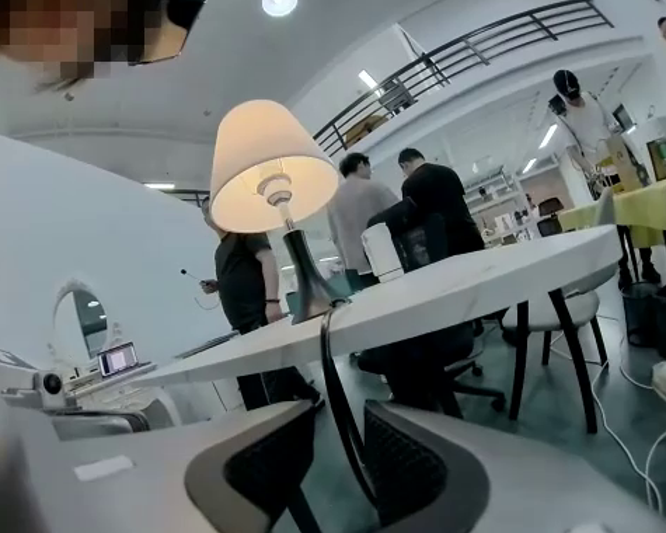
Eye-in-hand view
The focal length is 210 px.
The point at <283, 121> — depth?
1) 0.16 meters
2) 0.29 meters
Answer: 2)
Check whether the distance from the camera to the point at <457, 118> exceeds 1 meter.
1) Yes
2) No
Answer: 1)
Say whether the point at <467, 298> sits closer to the lens than the point at <223, 389> does.
1) No
2) Yes
Answer: 2)
How far from the camera would you say the point at <310, 349> is?
1) 0.12 meters
2) 0.25 meters
Answer: 1)
